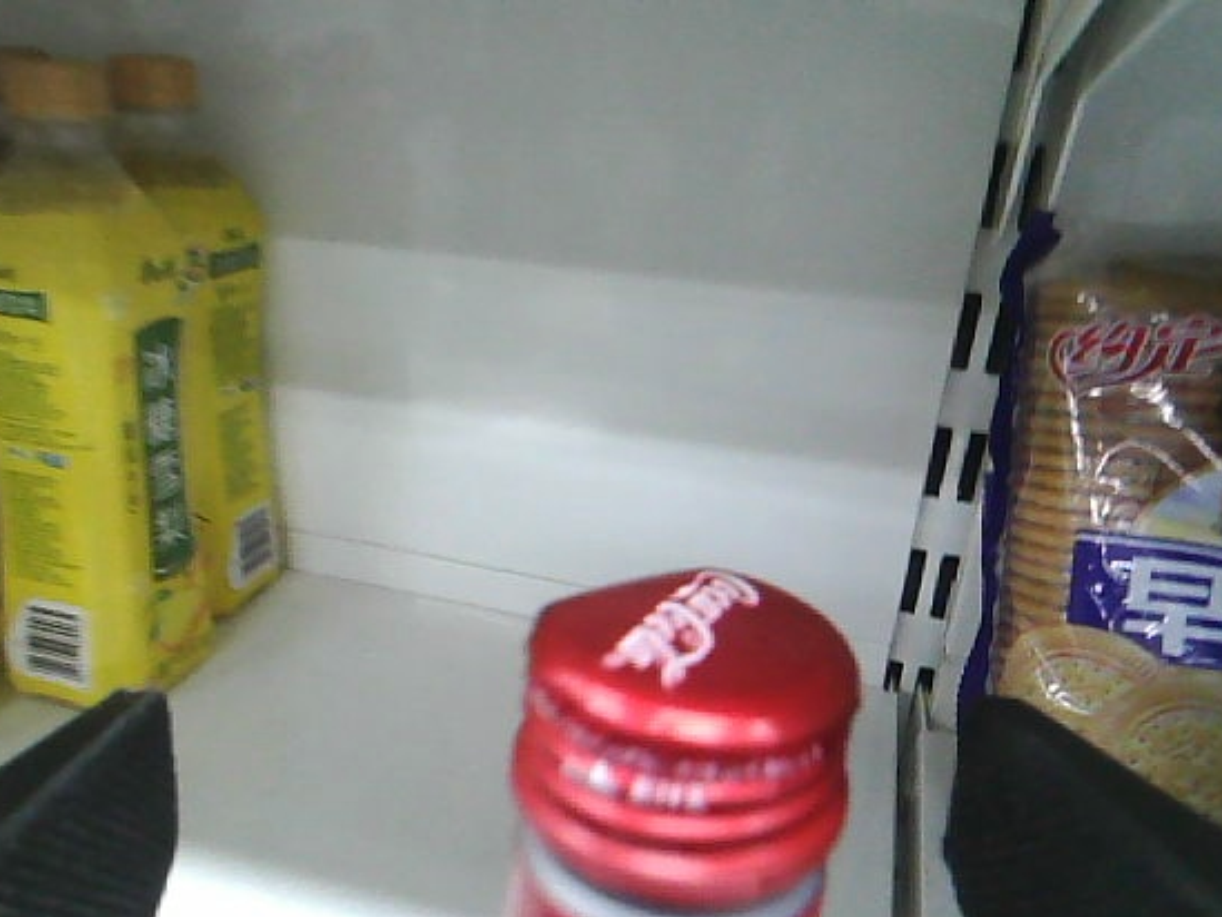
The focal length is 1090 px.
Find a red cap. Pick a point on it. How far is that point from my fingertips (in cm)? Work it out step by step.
Where the fingertips would meet: pixel (573, 771), depth ≈ 12.0 cm
Red cap: pixel (688, 671), depth ≈ 8.7 cm
Ahead = object depth - fingertip depth = 8.7 - 12.0 = -3.3 cm
Right of the fingertips ≈ 0.9 cm
Down from the fingertips ≈ -1.6 cm
Distance = sqrt(ahead^2 + right^2 + down^2) = sqrt((-3.3)^2 + 0.9^2 + (-1.6)^2) = 3.8 cm
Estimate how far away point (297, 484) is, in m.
0.479
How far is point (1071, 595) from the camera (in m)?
0.312
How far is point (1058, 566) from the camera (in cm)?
31.5
